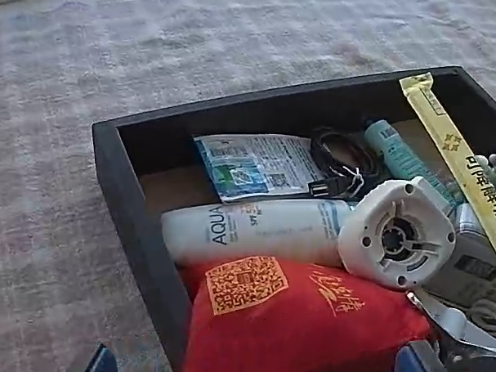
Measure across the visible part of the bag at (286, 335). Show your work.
Actual size ≈ 9.9 cm
Edges: (190, 333), (425, 338)
Size in pixels = √((425 - 190)² + (338 - 333)²) = 235 px
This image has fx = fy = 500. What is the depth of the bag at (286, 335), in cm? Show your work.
Depth = focal length · actual size / size in pixels = 500 · 9.9 / 235 = 21.1 cm
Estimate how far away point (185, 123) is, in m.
0.309
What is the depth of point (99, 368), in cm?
10.3
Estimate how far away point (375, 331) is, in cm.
20.1
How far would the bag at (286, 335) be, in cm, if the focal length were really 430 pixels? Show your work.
Depth = focal length · actual size / size in pixels = 430 · 9.9 / 235 = 18.1 cm
